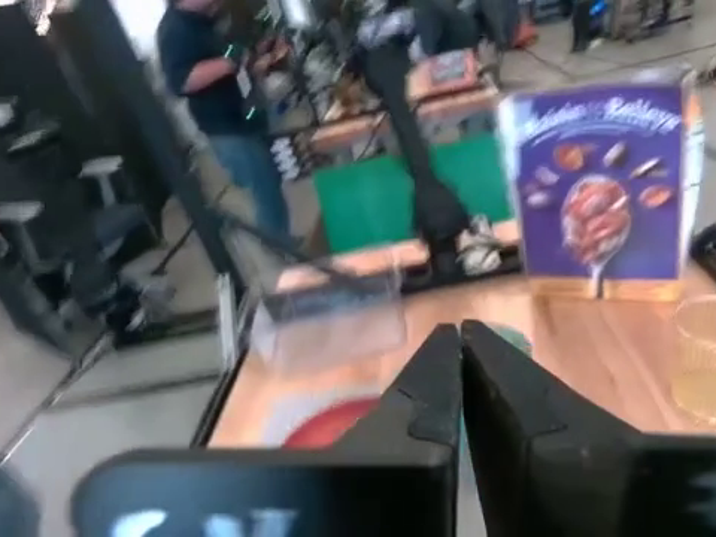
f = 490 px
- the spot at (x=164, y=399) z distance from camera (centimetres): 230.6
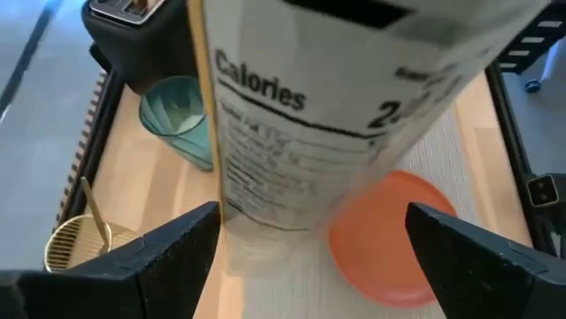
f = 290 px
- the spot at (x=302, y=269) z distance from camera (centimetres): 42.6
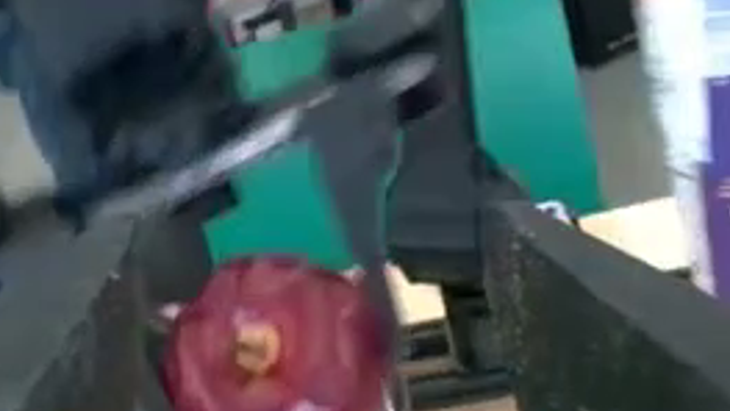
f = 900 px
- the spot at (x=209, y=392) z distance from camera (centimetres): 24.8
